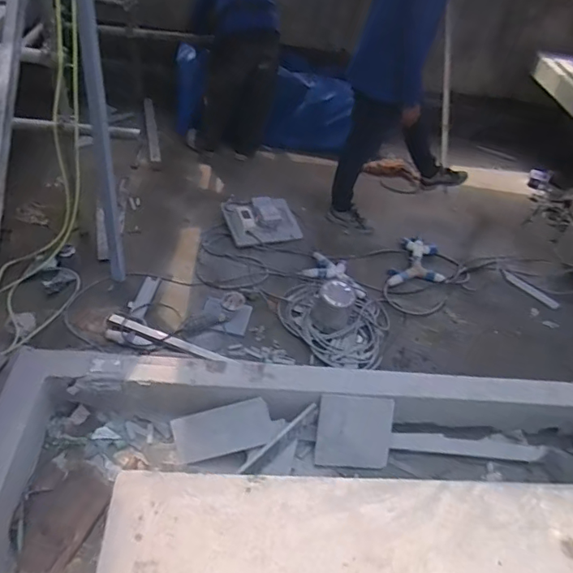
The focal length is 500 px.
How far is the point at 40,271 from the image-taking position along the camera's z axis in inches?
89.12

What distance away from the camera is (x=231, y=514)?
1.44 meters

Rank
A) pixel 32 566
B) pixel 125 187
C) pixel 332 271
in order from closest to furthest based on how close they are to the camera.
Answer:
pixel 32 566, pixel 332 271, pixel 125 187

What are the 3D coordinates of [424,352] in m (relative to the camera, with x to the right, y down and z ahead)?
(0.628, 0.302, 2.258)

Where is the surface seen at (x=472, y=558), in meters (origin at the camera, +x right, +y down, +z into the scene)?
(0.547, 0.799, 1.453)

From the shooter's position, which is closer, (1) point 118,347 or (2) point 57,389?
(2) point 57,389

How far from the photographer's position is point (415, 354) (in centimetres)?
222.9

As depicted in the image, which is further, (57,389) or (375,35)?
(375,35)

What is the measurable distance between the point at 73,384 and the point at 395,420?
1.16m

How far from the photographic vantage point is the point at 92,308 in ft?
7.11

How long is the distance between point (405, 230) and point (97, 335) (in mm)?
1737

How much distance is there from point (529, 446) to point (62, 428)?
1.74m

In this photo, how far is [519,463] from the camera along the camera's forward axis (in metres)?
1.88

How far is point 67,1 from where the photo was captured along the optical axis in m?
1.77

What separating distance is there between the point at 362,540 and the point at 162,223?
1797 mm

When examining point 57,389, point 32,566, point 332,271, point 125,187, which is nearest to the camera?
point 32,566

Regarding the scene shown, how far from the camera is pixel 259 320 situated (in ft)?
7.16

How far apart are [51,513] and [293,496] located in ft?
2.47

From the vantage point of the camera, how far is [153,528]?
1410 millimetres

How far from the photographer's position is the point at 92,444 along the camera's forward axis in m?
1.74

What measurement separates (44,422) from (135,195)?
1.46 m

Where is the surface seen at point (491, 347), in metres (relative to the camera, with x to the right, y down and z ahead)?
(1.015, 0.303, 2.452)

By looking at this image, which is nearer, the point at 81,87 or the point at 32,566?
the point at 32,566
